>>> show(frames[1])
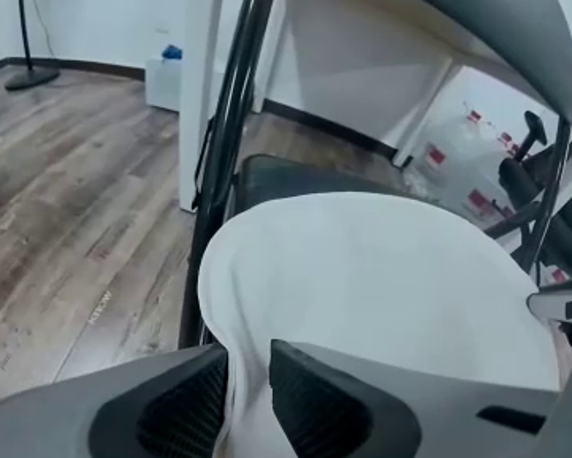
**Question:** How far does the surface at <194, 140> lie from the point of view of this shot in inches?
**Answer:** 19 inches

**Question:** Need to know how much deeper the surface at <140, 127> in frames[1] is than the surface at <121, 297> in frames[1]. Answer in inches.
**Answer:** 16 inches

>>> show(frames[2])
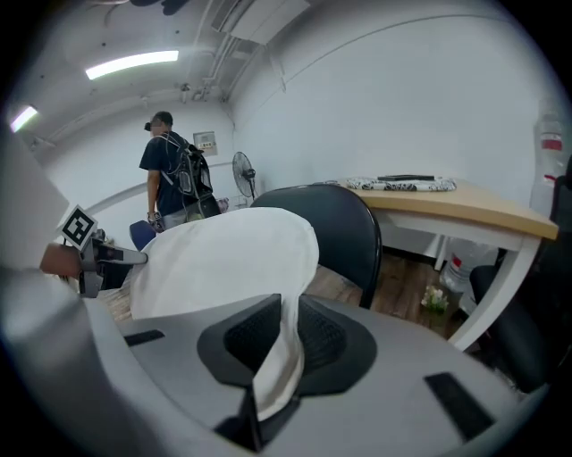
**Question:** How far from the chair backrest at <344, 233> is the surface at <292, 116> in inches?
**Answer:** 70 inches

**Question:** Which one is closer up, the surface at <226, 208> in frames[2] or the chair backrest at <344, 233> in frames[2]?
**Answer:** The chair backrest at <344, 233> in frames[2]

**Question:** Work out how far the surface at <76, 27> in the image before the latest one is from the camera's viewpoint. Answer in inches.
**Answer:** 36 inches

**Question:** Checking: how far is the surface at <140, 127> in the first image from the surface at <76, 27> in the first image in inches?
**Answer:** 44 inches

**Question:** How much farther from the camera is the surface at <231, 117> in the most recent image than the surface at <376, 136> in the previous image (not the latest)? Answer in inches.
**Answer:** 39 inches

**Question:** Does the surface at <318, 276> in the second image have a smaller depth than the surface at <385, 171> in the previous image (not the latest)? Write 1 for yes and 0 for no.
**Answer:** 1

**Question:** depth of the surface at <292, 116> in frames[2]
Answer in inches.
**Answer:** 53 inches

